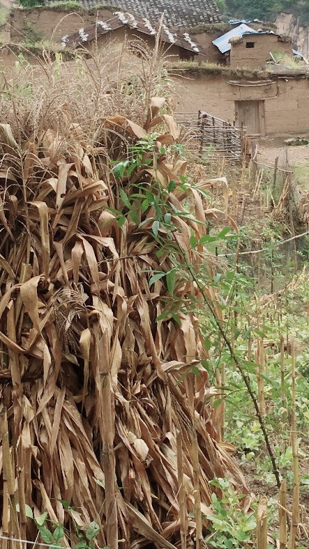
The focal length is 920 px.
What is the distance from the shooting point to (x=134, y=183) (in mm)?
3404

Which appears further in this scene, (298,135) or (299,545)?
(298,135)

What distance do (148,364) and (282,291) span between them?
4.51 m

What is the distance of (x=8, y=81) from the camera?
132 inches

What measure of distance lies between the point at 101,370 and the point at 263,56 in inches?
875

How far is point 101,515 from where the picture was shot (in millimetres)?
3379

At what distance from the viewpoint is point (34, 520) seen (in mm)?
3253

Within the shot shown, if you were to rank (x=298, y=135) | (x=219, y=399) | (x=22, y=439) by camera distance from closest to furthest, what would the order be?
(x=22, y=439) < (x=219, y=399) < (x=298, y=135)

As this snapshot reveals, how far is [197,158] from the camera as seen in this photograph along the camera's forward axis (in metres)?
3.91

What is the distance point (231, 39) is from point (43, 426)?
2227 centimetres

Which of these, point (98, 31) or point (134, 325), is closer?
point (134, 325)

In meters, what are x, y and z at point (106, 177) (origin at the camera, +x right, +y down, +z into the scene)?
(-0.18, -0.36, 3.39)

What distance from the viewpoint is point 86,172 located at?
3.30 metres

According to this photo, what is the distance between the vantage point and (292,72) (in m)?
20.7

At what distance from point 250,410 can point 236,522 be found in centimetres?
145

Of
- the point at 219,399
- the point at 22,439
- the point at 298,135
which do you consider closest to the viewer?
the point at 22,439

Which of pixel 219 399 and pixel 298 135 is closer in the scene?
pixel 219 399

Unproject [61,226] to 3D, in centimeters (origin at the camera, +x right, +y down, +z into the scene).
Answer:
(-34, -18, 331)

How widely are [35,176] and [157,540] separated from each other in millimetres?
1390

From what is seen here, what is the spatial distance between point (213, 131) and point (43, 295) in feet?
38.5

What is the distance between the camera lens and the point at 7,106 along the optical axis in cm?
325

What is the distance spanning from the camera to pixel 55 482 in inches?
131

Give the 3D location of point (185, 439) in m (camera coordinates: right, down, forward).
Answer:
(0.12, 0.62, 3.60)
